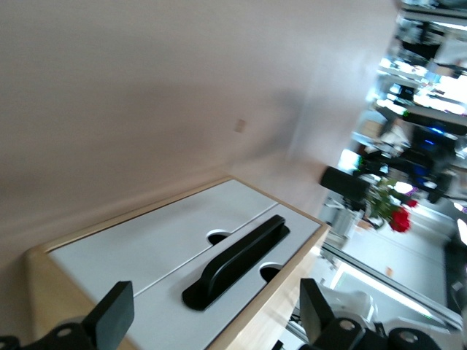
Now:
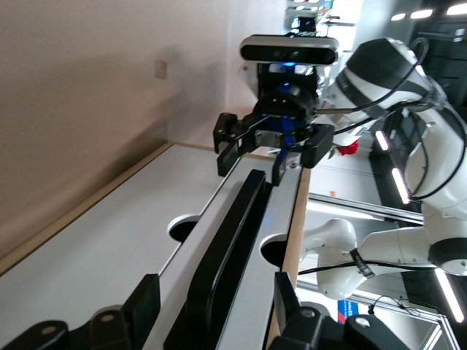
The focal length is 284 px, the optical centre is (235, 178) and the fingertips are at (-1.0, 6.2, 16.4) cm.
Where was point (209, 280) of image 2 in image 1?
[217, 267]
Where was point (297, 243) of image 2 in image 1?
[286, 273]
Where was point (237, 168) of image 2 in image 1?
[271, 210]
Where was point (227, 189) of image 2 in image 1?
[256, 223]
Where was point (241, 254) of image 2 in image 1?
[245, 265]
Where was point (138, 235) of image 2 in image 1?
[187, 232]
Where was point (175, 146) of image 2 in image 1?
[234, 180]
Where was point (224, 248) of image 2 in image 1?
[232, 254]
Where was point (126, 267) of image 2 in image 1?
[174, 248]
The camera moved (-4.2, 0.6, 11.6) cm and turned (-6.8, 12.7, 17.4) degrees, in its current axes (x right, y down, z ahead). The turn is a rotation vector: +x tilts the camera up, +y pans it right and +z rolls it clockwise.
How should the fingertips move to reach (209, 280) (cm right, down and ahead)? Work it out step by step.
Same point in image 1: (217, 267)
Lens distortion: small
Corrected for the turn = (217, 267) rotated by (6.8, -12.7, -17.4) degrees = (177, 244)
Parallax in y = 244 − 280 = -36 px
Pixels from centre = 244 − 178 = 66 px
Depth = (focal length × move down − pixels from centre × move ahead) ÷ parallax = (284 × 0.6 − 66 × 11.6) ÷ (-36) = (170.4 − 765.6) ÷ (-36) = -595.2 ÷ (-36) = 16.5 cm
Right of the camera = (x − centre x) × depth ÷ focal length = (209 − 235) × 16.5 ÷ 284 = -1.5 cm
Down from the camera = (y − centre y) × depth ÷ focal length = (280 − 178) × 16.5 ÷ 284 = 5.9 cm
From the fingertips = (right, down, depth) − fingertips = (-1.5, 5.9, 16.5) − (-1.0, 6.2, 16.4) = (-0.5, -0.3, 0.1) cm
Would the fingertips close on that exact spot? yes
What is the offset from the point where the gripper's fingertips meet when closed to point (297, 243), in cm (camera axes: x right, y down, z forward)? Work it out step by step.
Same point in image 1: (286, 273)
Lens distortion: small
Corrected for the turn = (286, 273) rotated by (6.8, -12.7, -17.4) degrees = (243, 226)
Parallax in x = 243 − 297 = -54 px
Pixels from centre = 243 − 235 = 8 px
Depth = (focal length × move right − pixels from centre × move ahead) ÷ parallax = (284 × (-4.2) − 8 × 11.6) ÷ (-54) = (-1192.8 − 92.8) ÷ (-54) = -1285.6 ÷ (-54) = 23.8 cm
Right of the camera = (x − centre x) × depth ÷ focal length = (297 − 235) × 23.8 ÷ 284 = 5.2 cm
Down from the camera = (y − centre y) × depth ÷ focal length = (243 − 178) × 23.8 ÷ 284 = 5.4 cm
From the fingertips = (right, down, depth) − fingertips = (5.2, 5.4, 23.8) − (-1.0, 6.2, 16.4) = (6.2, -0.8, 7.4) cm
Would the fingertips close on that exact spot? no
